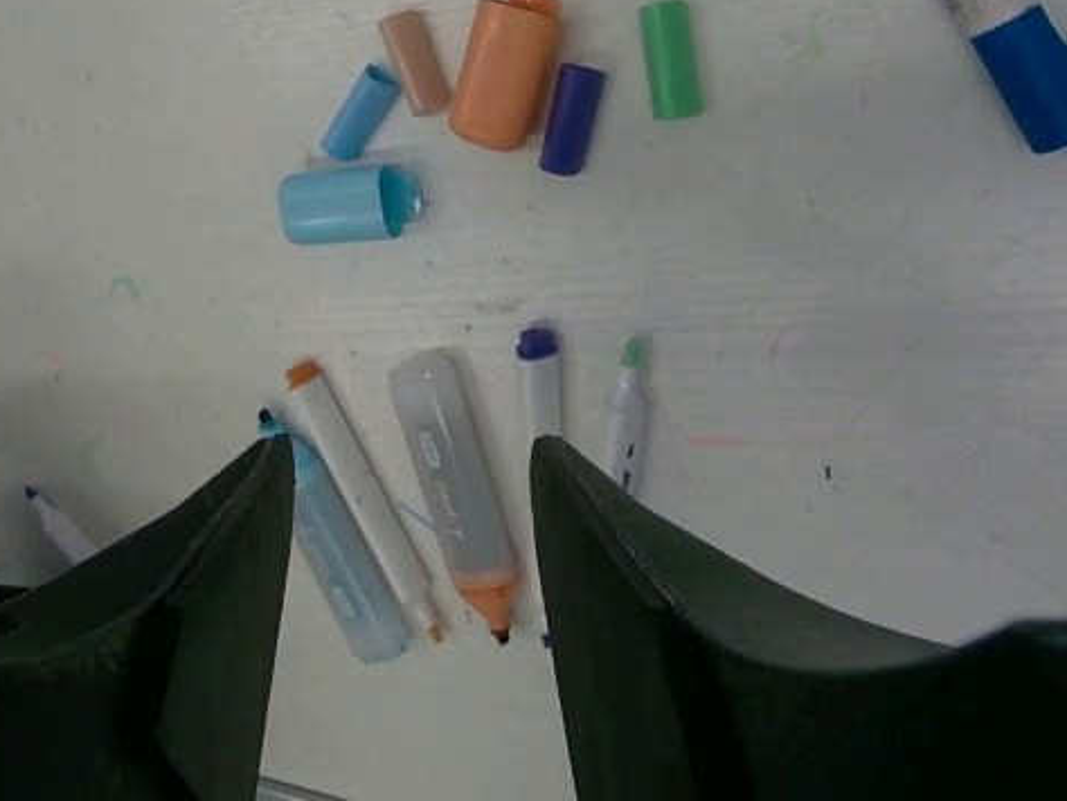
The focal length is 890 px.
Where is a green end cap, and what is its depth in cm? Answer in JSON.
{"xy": [667, 41], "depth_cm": 22.9}
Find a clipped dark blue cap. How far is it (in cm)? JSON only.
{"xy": [577, 82], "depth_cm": 24.1}
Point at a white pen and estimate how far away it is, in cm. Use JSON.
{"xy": [1047, 91], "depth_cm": 19.1}
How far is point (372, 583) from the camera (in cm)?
32.2
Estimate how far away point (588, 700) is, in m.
0.099
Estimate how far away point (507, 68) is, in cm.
24.1
